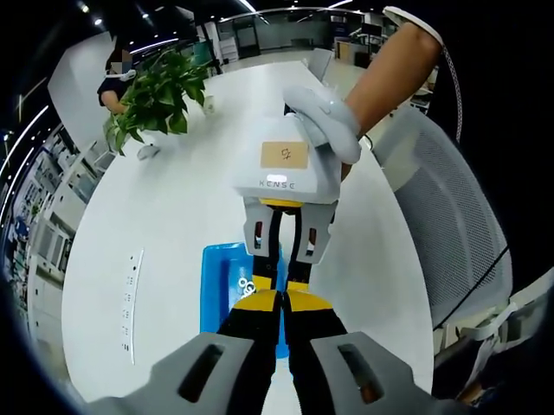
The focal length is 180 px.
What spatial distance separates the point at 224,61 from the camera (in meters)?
4.837

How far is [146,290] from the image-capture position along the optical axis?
0.909 ft

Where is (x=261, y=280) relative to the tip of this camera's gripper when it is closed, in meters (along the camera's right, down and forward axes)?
(-0.022, 0.014, 0.058)

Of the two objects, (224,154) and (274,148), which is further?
(224,154)

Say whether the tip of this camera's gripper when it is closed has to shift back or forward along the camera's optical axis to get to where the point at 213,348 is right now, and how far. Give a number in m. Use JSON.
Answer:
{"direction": "back", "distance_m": 0.066}

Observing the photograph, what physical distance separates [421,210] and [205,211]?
47.0cm

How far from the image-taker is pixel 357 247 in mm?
286

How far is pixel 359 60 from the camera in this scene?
3377 mm

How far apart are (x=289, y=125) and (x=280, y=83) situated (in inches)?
36.97

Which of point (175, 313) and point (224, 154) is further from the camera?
point (224, 154)

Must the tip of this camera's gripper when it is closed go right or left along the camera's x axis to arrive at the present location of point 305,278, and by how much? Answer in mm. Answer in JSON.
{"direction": "right", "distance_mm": 21}

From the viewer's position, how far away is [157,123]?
1.262 ft

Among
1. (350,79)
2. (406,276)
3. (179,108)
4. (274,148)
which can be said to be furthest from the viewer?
(350,79)

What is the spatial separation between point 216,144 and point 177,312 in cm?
46.6

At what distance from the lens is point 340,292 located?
249mm

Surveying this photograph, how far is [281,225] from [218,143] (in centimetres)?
35.3

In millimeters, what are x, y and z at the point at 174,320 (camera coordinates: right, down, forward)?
(-191, 201, 242)

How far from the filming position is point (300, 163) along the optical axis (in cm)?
9.4

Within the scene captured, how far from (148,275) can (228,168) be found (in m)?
0.323

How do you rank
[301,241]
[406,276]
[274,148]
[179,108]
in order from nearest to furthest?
[274,148], [301,241], [406,276], [179,108]

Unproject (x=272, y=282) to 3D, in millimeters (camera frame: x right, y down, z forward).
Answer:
(-8, 74, 172)

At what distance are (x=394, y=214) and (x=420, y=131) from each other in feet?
0.652

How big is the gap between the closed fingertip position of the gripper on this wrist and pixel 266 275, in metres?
0.060

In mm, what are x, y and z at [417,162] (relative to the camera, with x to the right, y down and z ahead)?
(314, -104, 323)

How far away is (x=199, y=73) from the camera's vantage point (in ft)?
1.356

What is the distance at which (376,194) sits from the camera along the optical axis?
0.341m
